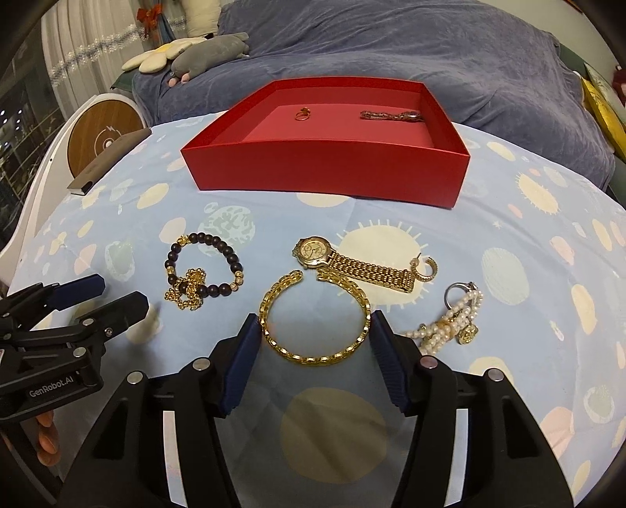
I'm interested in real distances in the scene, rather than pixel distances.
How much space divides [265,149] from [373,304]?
0.439 ft

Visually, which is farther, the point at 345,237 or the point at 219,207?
the point at 219,207

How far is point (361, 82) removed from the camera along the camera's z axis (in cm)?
29.1

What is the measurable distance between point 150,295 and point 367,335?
0.15 m

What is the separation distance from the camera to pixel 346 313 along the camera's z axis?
0.433 ft

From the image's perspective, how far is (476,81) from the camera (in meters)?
0.51

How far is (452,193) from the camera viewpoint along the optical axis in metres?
0.16

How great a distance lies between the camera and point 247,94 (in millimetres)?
721

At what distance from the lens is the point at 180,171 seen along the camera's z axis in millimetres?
254

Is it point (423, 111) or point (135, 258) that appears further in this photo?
point (423, 111)

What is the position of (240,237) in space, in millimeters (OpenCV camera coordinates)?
(-55, -13, 174)

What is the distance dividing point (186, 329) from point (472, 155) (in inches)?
12.94

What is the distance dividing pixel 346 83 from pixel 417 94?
0.11 meters

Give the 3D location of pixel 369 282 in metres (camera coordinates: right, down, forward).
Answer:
(0.034, 0.017, 0.143)

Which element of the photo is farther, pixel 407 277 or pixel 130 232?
pixel 130 232

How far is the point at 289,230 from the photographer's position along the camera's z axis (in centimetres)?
17.4

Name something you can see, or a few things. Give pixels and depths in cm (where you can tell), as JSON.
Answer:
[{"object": "gold chain bracelet", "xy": [313, 324]}, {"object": "red box", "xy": [325, 172], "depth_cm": 17.5}, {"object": "bed sheet", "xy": [509, 242], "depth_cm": 14.6}]

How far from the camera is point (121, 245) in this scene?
0.19 meters
